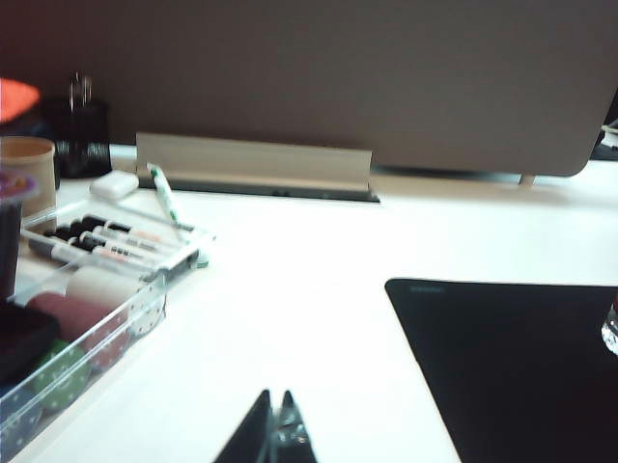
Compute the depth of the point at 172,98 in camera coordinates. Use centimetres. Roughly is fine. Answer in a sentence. In this image, the depth of the point at 172,98 is roughly 68 centimetres.
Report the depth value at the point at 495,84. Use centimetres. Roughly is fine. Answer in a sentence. Measured from the camera, the point at 495,84 is 72 centimetres away.
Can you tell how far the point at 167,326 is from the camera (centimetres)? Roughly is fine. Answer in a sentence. In this image, the depth of the point at 167,326 is roughly 36 centimetres.
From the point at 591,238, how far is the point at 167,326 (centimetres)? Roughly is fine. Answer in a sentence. The point at 591,238 and the point at 167,326 are 58 centimetres apart.
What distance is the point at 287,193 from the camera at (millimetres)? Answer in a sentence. The point at 287,193 is at a depth of 655 millimetres.
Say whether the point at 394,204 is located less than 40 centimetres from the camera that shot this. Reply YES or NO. NO.
